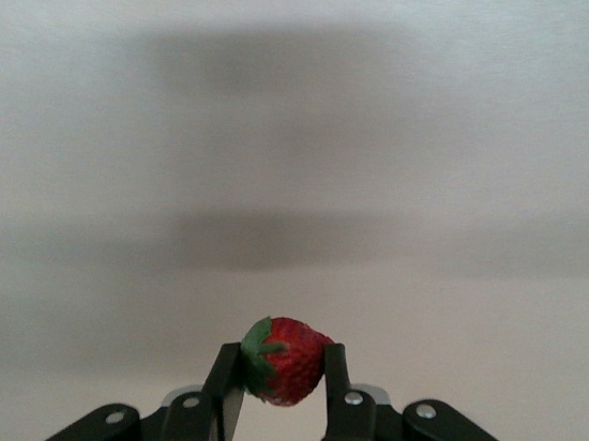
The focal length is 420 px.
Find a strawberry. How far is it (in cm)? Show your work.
Location: (287, 367)
Edges: (269, 402), (293, 319)
Size in pixels = sqrt((293 - 269)^2 + (402 - 319)^2) = 86 px
Real size: about 3.0 cm
Depth = focal length * real size / size in pixels = 420 * 3.0 / 86 = 14.7 cm
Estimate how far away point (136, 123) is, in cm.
23.9
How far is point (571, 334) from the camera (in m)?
0.27
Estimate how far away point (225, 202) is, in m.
0.25
